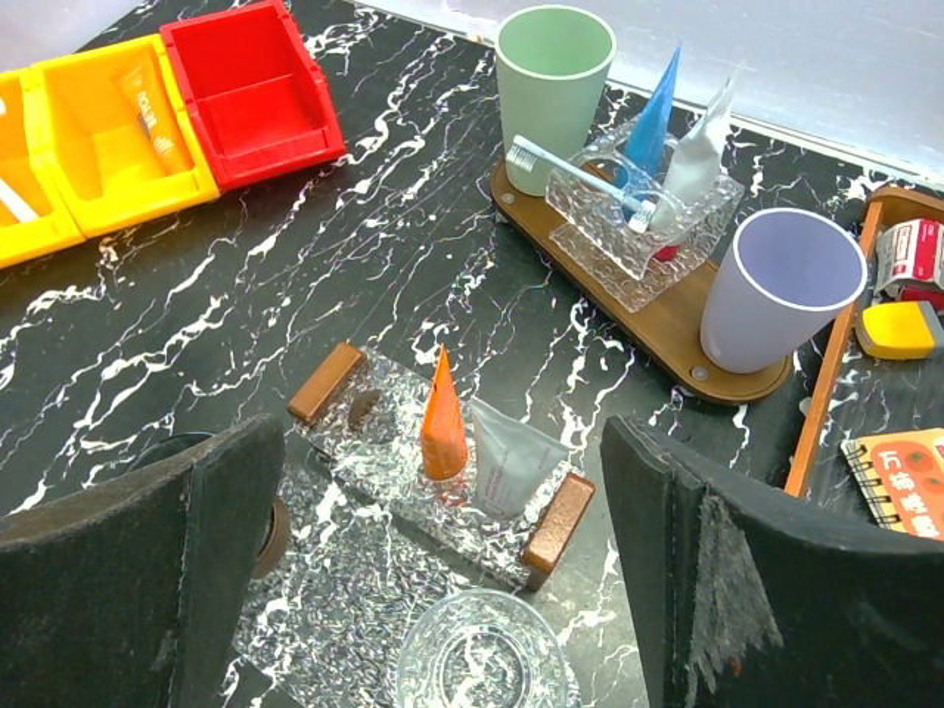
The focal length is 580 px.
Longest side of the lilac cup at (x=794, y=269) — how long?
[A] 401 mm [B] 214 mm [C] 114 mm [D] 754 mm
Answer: [C]
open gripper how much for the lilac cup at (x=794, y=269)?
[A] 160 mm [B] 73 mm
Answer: [B]
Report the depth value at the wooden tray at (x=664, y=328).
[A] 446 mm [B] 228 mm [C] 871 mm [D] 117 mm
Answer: [A]
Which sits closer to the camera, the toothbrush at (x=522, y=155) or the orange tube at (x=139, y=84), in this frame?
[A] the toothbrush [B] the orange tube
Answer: [A]
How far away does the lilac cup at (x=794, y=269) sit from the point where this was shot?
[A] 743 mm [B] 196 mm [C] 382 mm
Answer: [C]
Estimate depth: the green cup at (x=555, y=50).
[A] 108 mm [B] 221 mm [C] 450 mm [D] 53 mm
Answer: [C]
